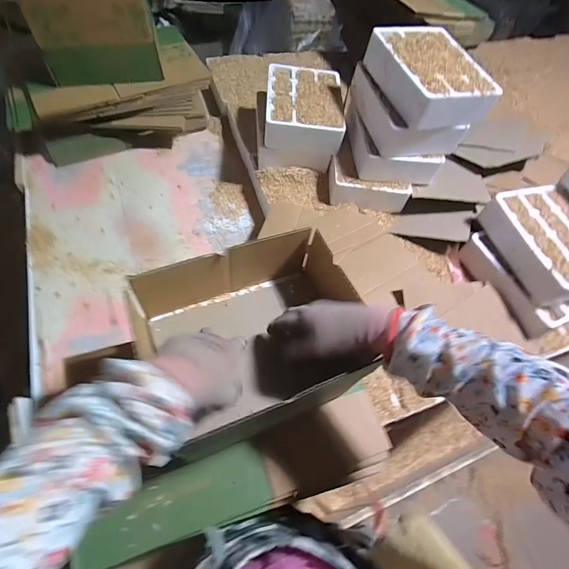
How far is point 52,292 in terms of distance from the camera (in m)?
0.728

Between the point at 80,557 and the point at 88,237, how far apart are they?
643 millimetres

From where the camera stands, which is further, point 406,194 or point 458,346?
point 406,194

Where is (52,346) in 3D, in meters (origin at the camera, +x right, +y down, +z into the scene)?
(-0.448, 0.120, 0.661)

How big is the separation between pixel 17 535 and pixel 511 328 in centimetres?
82.0

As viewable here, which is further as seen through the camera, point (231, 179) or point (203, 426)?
point (231, 179)

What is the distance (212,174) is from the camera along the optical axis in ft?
3.187

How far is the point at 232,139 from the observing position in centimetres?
106.6

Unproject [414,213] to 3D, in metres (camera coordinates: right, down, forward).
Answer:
(0.324, -0.176, 0.851)

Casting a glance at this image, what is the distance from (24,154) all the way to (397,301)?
1035 mm

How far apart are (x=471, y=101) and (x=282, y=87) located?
0.439 m

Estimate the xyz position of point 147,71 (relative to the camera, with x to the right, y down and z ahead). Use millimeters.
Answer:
(-356, -552, 889)

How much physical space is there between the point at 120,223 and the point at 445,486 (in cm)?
158.8

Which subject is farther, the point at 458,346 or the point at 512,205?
the point at 512,205

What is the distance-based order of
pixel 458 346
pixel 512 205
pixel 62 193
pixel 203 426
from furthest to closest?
pixel 62 193 > pixel 512 205 > pixel 203 426 > pixel 458 346

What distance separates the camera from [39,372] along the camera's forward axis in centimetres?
64.0

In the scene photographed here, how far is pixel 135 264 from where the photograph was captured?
0.786m

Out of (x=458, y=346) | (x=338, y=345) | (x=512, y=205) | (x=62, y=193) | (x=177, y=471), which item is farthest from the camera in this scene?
(x=62, y=193)

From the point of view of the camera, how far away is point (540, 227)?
0.711 meters

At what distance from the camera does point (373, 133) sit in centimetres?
76.6

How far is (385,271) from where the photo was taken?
2.372 ft

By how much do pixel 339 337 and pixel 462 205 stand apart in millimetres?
656

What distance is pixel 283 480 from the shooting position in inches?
18.61
